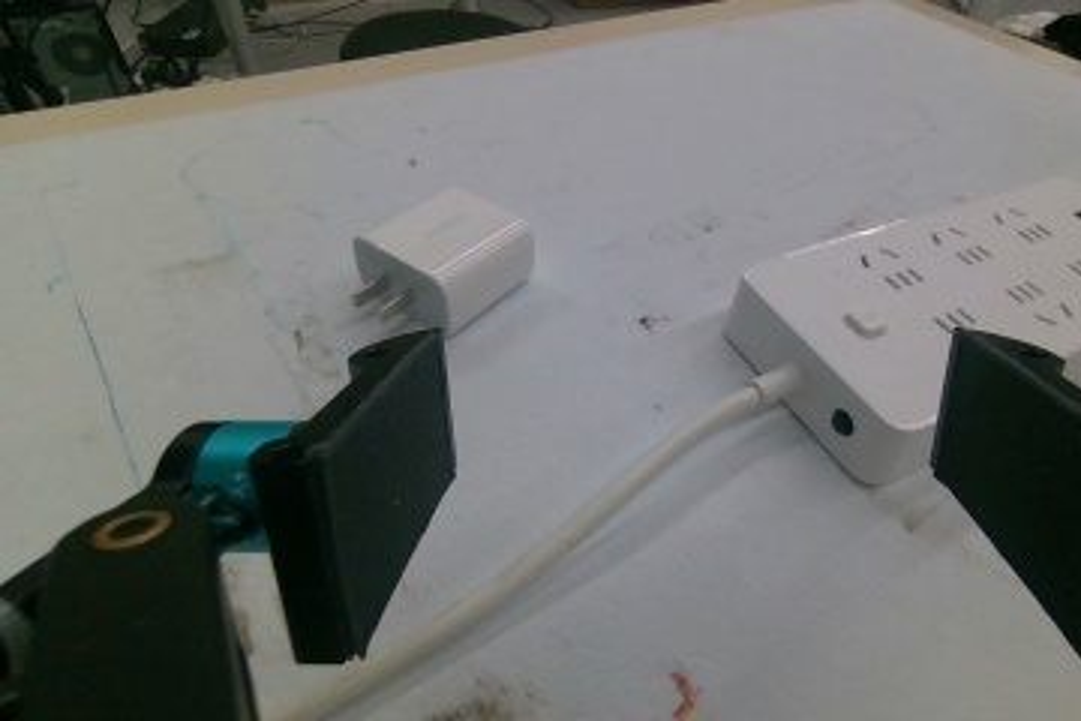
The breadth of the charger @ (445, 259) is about 0.061 metres.
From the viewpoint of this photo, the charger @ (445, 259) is 0.232 metres away.
